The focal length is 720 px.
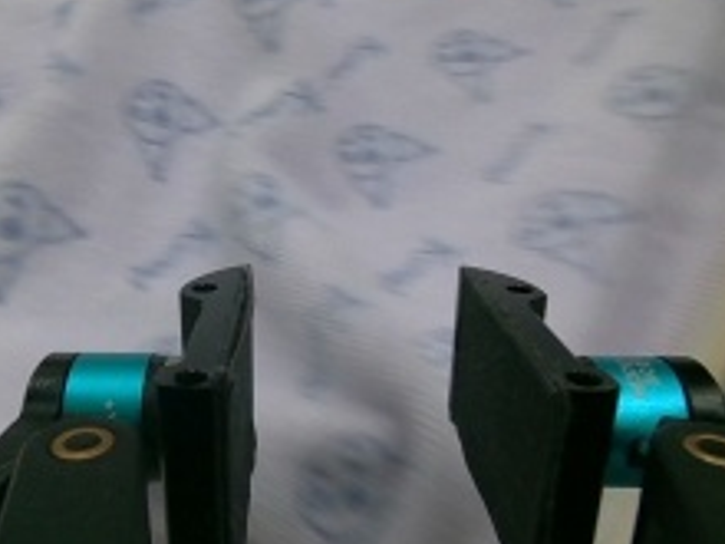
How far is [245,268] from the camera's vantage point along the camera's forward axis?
0.404 feet

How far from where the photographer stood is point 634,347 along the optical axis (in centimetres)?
17.9

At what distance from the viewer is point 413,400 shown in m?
0.162

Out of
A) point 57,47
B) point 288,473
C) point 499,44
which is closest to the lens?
point 288,473

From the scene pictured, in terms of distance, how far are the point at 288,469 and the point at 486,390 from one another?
71 millimetres

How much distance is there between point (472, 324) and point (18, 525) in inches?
2.82

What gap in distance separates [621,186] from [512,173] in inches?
1.09

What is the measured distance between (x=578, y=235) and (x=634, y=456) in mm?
112

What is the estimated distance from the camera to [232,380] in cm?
8.1

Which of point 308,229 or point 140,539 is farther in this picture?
point 308,229

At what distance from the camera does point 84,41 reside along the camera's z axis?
19.9 centimetres

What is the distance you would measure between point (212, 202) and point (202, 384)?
0.401 ft

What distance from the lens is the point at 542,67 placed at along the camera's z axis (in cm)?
22.3

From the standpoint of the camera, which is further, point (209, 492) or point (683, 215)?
point (683, 215)

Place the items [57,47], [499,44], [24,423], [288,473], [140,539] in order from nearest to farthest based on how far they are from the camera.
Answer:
1. [140,539]
2. [24,423]
3. [288,473]
4. [57,47]
5. [499,44]

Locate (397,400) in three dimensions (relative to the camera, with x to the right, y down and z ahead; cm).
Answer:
(0.7, 2.9, 16.4)

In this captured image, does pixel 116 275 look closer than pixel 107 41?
Yes

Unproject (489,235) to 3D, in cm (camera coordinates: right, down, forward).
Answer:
(3.2, -0.9, 19.2)

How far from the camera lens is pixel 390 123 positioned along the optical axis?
21.3 centimetres

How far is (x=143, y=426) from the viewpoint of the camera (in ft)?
0.263

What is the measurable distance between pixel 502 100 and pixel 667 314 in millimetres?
77

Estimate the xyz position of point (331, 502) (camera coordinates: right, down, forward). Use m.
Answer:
(-0.007, 0.050, 0.152)

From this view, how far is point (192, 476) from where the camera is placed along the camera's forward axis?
7.7 cm
